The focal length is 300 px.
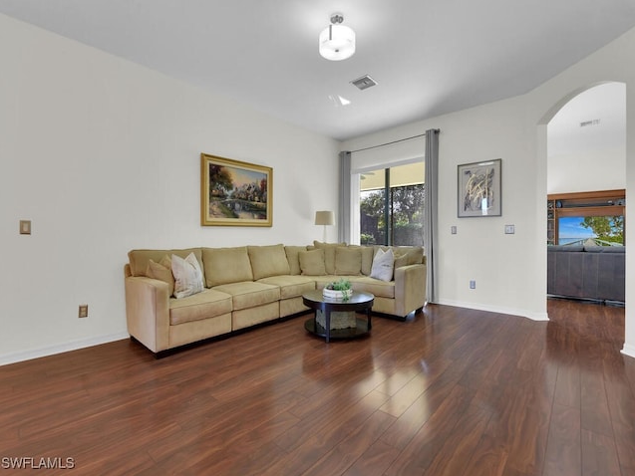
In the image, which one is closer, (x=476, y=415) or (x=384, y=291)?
(x=476, y=415)

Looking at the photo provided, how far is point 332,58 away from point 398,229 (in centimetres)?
343

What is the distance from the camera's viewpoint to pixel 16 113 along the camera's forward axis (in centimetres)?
245

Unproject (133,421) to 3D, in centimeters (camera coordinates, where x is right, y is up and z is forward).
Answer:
(-104, -104, 168)

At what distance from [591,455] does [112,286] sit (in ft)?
12.2

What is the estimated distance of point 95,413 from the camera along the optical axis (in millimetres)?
1750

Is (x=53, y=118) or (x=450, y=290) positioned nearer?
(x=53, y=118)

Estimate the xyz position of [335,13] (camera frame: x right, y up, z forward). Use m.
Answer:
(0.14, 1.77, 2.34)

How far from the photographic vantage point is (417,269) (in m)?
3.83

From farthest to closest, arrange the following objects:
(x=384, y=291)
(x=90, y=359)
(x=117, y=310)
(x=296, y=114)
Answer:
(x=296, y=114), (x=384, y=291), (x=117, y=310), (x=90, y=359)

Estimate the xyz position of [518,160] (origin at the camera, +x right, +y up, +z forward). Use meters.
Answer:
(2.61, 1.00, 3.84)

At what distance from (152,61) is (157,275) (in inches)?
86.2

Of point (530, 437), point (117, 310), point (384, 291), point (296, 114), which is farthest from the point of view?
point (296, 114)

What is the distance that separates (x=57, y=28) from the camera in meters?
2.56

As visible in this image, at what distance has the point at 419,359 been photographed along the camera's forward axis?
8.24ft

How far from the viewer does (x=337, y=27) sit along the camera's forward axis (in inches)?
92.7

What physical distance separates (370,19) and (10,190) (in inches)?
128

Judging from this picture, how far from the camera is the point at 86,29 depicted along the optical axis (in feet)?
8.44

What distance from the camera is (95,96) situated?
2845 millimetres

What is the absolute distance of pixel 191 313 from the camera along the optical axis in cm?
268

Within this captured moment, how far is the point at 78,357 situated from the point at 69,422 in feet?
3.64

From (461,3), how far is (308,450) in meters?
3.14

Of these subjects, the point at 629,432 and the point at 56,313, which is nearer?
the point at 629,432
